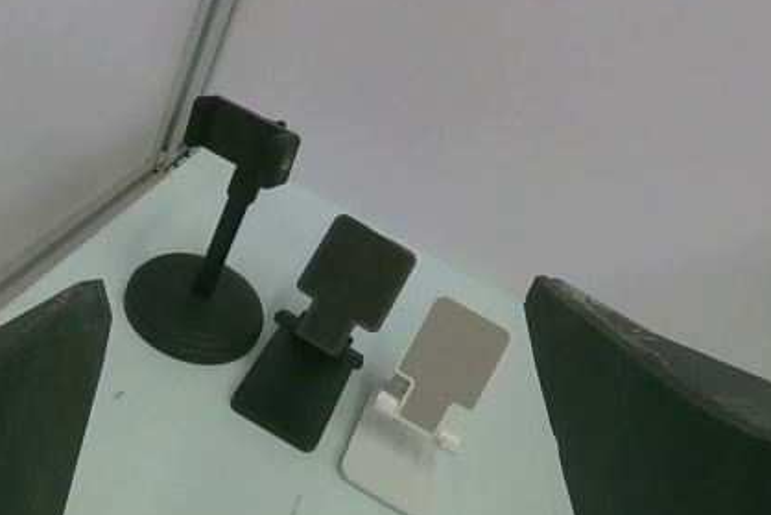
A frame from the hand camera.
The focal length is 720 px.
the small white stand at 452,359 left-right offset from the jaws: 0.092 m to the right.
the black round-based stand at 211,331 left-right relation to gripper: Left.
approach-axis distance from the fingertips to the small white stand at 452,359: 0.150 m.
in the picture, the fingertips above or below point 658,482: Above.
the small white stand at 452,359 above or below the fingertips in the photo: Below.
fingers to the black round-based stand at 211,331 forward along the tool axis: 0.185 m.
